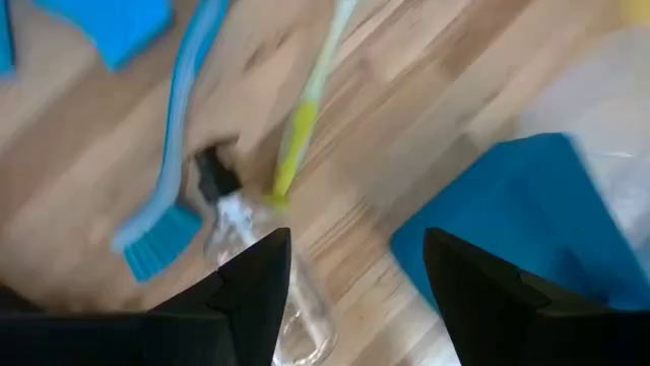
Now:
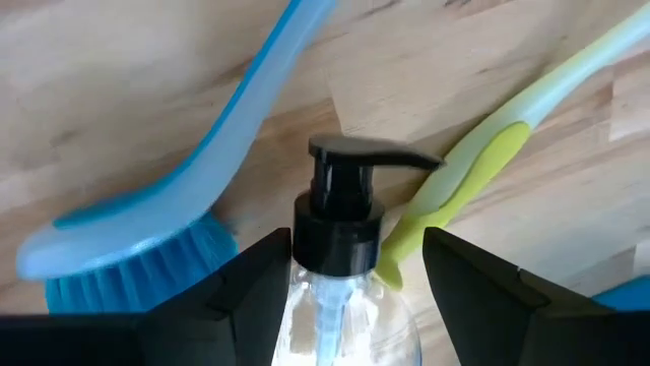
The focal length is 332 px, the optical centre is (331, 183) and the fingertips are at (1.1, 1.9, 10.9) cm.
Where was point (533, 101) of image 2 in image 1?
[311, 87]
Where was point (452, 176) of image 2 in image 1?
[290, 140]
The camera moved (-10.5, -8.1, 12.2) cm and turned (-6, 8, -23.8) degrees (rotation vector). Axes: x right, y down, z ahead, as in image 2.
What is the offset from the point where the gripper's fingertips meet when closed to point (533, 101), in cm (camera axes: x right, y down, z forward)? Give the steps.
Same point in image 1: (311, 87)
Lens distortion: small
Without the rotation = (311, 87) rotated by (6, -8, 23.8) degrees = (314, 38)
Shift in x = 314 - 533 = -219 px
Pixels from centre = 314 - 331 = -17 px
Depth = (focal length * move right - pixels from centre * move ahead) / shift = (332 * (-10.5) - (-17) * 12.2) / (-219) = (-3486 - (-207.4)) / (-219) = -3278.6 / (-219) = 15.0 cm
Right of the camera ~ 9.3 cm
Down from the camera ~ -3.7 cm
From the fingertips = (right, down, depth) - fingertips = (9.3, -3.7, 15.0) - (1.1, 1.9, 10.9) = (8.2, -5.6, 4.1) cm
Between the fingers? no
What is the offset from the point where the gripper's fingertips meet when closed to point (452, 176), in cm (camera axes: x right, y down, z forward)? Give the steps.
Same point in image 1: (290, 140)
Lens distortion: small
Without the rotation = (290, 140) rotated by (6, -8, 23.8) degrees = (271, 80)
Shift in x = 271 - 452 = -181 px
Pixels from centre = 271 - 331 = -60 px
Depth = (focal length * move right - pixels from centre * move ahead) / shift = (332 * (-10.5) - (-60) * 12.2) / (-181) = (-3486 - (-732)) / (-181) = -2754 / (-181) = 15.2 cm
Right of the camera = (x - centre x) * depth / focal length = (452 - 331) * 15.2 / 332 = 5.5 cm
Down from the camera = (y - centre y) * depth / focal length = (176 - 183) * 15.2 / 332 = -0.3 cm
From the fingertips = (right, down, depth) - fingertips = (5.5, -0.3, 15.2) - (1.1, 1.9, 10.9) = (4.4, -2.2, 4.3) cm
Between the fingers? no
